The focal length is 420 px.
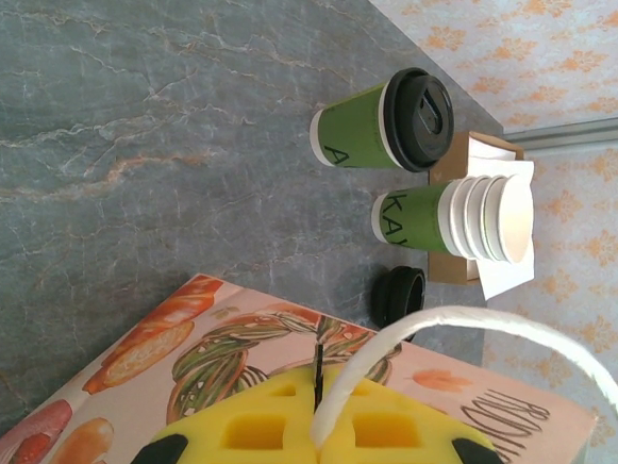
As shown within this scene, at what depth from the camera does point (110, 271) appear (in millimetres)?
291

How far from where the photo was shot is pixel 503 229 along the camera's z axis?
1.251 feet

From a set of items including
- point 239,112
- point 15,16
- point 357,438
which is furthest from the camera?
point 239,112

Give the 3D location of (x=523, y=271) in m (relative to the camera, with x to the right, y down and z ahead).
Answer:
(0.350, 0.065, 0.674)

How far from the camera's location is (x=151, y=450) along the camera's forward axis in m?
0.061

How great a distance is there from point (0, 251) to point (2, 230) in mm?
13

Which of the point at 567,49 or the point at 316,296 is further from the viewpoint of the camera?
the point at 567,49

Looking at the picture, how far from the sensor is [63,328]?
27.1 centimetres

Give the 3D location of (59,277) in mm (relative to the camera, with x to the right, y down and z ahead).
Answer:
(-161, 29, 269)

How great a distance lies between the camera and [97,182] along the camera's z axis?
28.4 centimetres

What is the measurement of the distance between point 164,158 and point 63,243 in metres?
0.093

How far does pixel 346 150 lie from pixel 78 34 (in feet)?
0.742

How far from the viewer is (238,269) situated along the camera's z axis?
0.366 m

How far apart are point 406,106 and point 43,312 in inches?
11.72

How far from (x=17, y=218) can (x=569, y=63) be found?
0.646 m

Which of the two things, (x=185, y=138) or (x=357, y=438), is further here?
(x=185, y=138)

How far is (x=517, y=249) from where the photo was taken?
408 millimetres

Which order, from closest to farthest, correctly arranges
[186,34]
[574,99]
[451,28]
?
1. [186,34]
2. [451,28]
3. [574,99]

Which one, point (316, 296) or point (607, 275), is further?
point (607, 275)

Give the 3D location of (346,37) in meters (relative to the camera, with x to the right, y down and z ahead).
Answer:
(0.041, -0.213, 0.459)

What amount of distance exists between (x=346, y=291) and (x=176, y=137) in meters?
0.245

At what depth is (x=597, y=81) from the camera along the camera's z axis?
1.933 feet

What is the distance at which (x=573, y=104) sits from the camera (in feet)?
2.170
